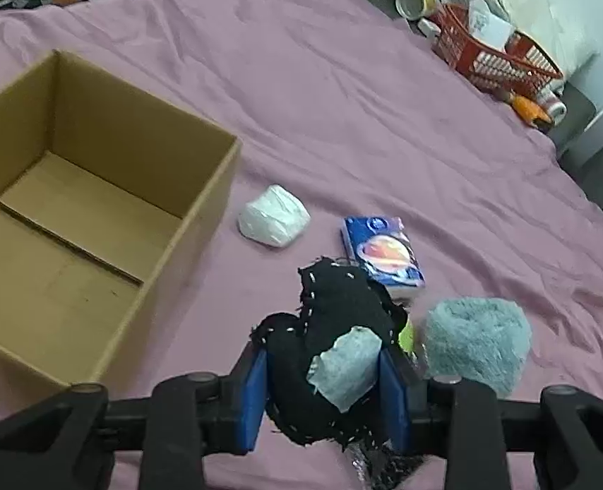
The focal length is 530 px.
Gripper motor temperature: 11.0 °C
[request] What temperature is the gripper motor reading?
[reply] The gripper motor is reading 11.0 °C.
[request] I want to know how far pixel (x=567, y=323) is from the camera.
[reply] 45.2 centimetres
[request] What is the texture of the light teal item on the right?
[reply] Soft and fuzzy
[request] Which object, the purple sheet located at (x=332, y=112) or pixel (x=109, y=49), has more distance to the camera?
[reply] the purple sheet located at (x=332, y=112)
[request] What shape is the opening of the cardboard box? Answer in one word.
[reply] Rectangular
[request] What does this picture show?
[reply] A gripper with blue pads holds a black cloth item with white stitches above a purple sheet, with an open cardboard box and several small items nearby.
